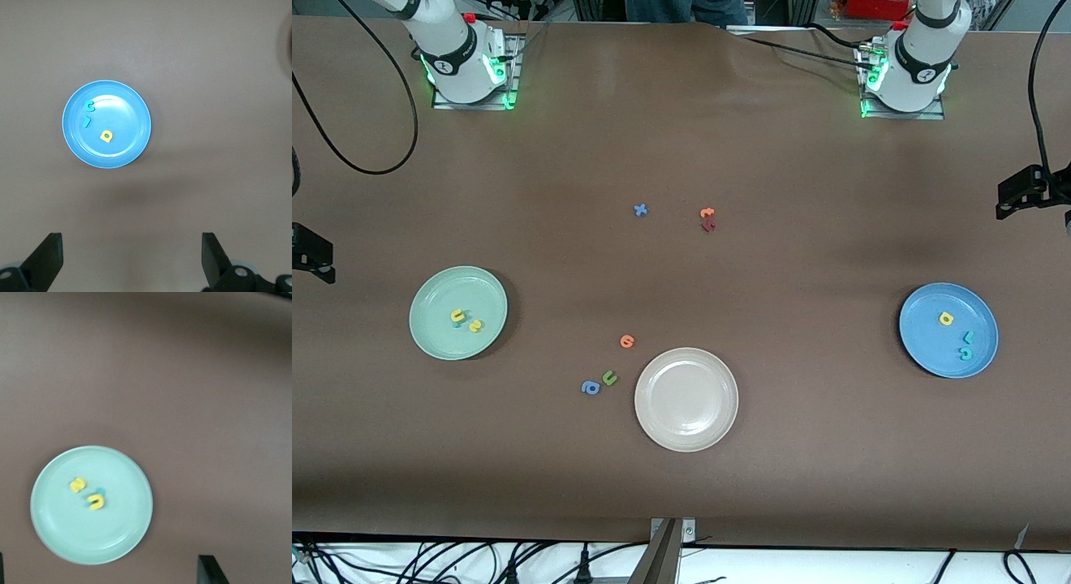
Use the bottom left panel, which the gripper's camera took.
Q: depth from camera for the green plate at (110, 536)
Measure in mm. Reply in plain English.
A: From where the picture was taken, the green plate at (110, 536) is about 565 millimeters away.
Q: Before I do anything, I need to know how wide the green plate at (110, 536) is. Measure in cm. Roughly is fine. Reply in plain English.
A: The true width of the green plate at (110, 536) is 20 centimeters.
